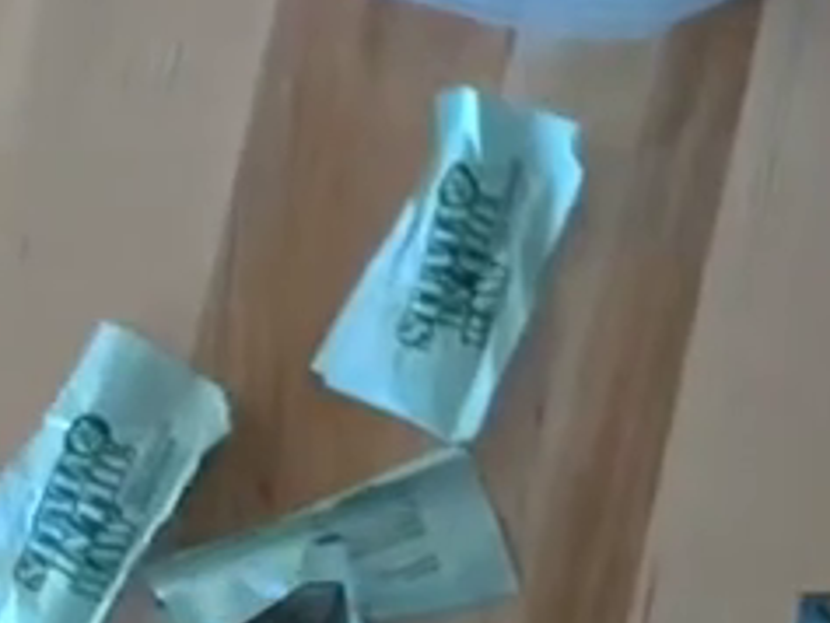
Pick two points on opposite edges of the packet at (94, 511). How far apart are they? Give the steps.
Actual size ≈ 2.8 cm
Opposite edges: (16, 459), (144, 544)
Size in the image = √((144 − 16)² + (544 − 459)²) = 154 px
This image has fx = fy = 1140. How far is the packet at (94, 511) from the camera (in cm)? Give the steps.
Depth = focal length × actual size / size in the image = 1140 × 2.8 / 154 = 20.7 cm
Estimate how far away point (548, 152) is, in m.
0.204
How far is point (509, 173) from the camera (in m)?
0.204
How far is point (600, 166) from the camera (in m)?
0.209
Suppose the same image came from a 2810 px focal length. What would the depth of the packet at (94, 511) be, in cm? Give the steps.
Depth = focal length × actual size / size in the image = 2810 × 2.8 / 154 = 51.1 cm
